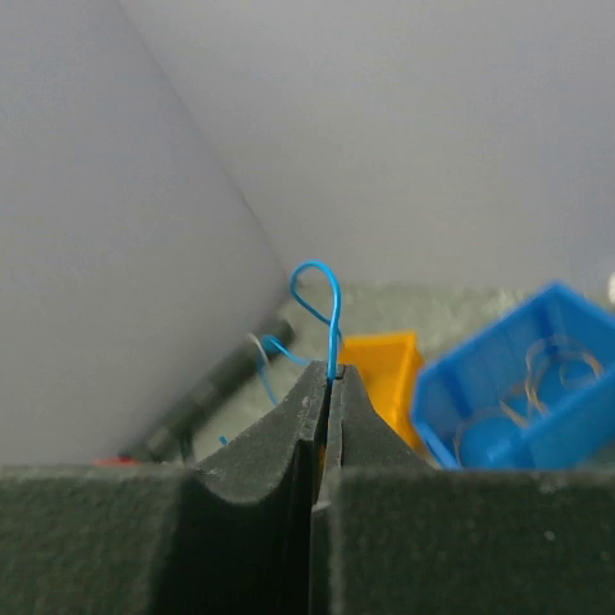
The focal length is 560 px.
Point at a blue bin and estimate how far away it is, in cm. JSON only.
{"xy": [597, 406], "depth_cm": 56.4}
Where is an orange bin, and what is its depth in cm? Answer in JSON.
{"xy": [386, 358], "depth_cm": 78.6}
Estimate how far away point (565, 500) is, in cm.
3.2
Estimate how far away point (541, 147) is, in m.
0.676
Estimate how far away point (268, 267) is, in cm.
109.5
